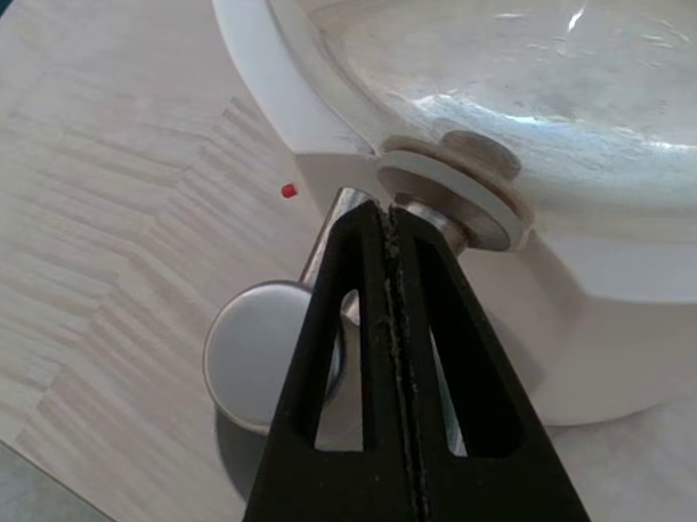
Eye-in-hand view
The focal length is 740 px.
estimated depth of point (584, 221):
0.139 metres.
point (119, 483) camera distance:
0.380 metres.
greater camera distance (point (576, 236), point (116, 459)):
Point (116, 459).
measured depth of point (142, 480):
0.378 metres.
point (185, 46) depth value:
0.460 metres.
lens-to-point (152, 179) distance:
0.433 metres.
